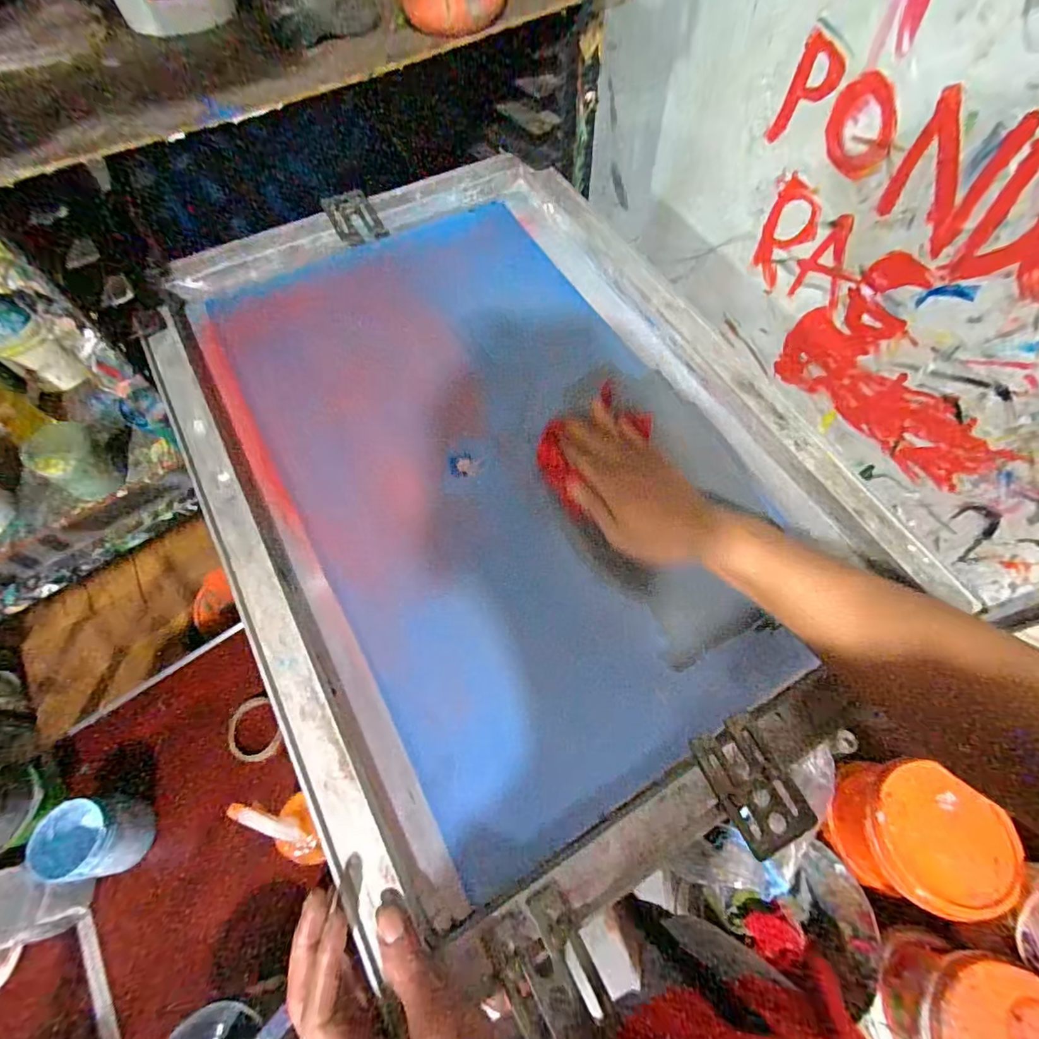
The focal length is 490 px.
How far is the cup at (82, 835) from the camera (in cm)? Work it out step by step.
Edges: (25, 848), (156, 828)
True span ≈ 17.7 cm
Span in the image = √((156 - 25)² + (848 - 828)²) = 133 px
Distance = focal length × true span / span in the image = 490 × 17.7 / 133 = 65.2 cm
